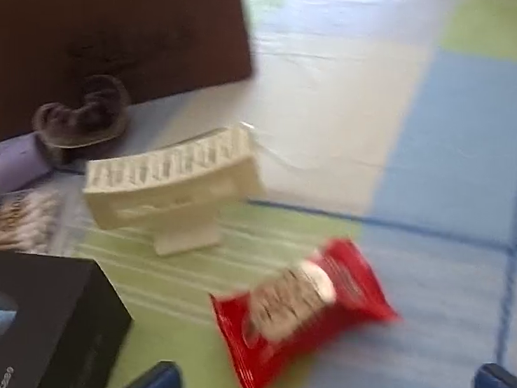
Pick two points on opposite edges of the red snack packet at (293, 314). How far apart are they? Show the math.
Physical size ≈ 6.8 cm
Edges: (227, 349), (374, 273)
Size in the image = √((374 − 227)² + (349 − 273)²) = 165 px
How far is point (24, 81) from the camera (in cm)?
30.6
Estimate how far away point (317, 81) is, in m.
0.342
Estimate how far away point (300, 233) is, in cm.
25.9
